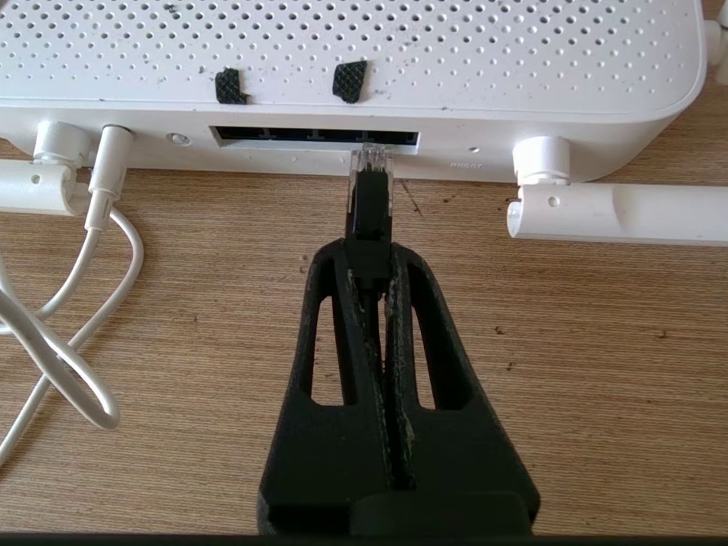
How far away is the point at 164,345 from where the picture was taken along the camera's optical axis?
5.80 inches

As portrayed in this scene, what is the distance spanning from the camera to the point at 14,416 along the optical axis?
0.470 feet

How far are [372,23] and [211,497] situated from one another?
13.2 cm

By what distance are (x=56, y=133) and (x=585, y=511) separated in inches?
6.81

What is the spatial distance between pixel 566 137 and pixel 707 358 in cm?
7.3

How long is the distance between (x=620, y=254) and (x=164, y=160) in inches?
5.52

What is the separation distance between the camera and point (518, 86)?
0.12 m

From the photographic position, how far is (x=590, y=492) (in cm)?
13.2

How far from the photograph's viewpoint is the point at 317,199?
0.513 ft

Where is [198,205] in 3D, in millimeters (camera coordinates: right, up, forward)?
(-55, 22, 159)

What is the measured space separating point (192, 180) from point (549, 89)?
10.9 cm

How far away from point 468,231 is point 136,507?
0.13 meters

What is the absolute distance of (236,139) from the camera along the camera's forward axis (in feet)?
0.45

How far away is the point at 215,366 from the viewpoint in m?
0.14

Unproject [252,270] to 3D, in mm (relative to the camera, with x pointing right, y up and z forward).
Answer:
(-35, 1, 152)

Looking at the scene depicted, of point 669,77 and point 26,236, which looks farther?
point 26,236

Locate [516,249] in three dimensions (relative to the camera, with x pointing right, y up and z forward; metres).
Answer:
(0.045, 0.007, 0.151)

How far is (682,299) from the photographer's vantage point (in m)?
0.14

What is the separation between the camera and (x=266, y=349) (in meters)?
0.14
